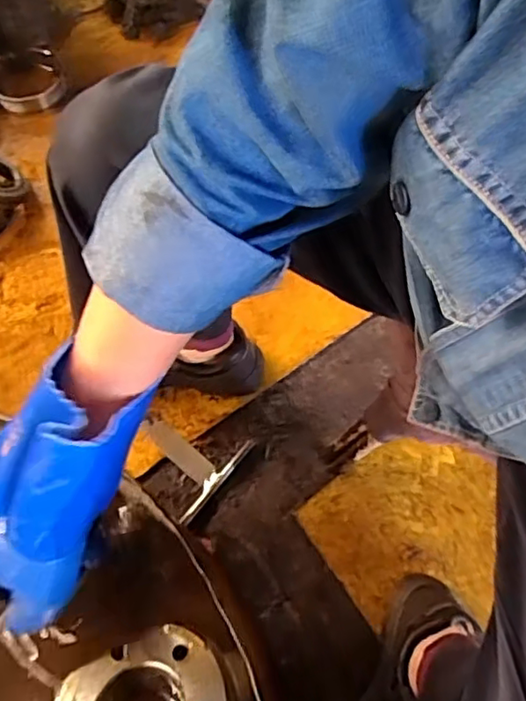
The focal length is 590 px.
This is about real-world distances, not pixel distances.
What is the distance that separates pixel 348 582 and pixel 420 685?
14.6 cm

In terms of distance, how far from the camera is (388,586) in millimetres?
760

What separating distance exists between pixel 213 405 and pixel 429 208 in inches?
23.34

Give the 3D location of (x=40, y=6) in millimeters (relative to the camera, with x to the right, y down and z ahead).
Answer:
(-372, -579, 908)

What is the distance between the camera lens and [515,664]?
1.287ft

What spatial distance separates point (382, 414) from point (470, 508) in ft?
0.759

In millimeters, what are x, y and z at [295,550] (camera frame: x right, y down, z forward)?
(41, 230, 768)

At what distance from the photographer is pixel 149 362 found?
0.341 meters

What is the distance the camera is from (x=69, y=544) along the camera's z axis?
0.369m

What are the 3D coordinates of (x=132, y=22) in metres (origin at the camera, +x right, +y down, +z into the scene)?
(-0.221, -0.561, 0.924)

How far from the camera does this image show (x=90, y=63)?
3.054ft

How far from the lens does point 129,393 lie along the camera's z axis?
0.339m

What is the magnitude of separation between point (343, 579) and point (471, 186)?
0.624 meters

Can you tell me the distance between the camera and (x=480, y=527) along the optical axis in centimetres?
78.8

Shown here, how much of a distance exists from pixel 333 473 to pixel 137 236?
563 mm

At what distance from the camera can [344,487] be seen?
2.572 ft

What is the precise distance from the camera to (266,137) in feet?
0.852

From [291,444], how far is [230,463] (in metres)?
0.084
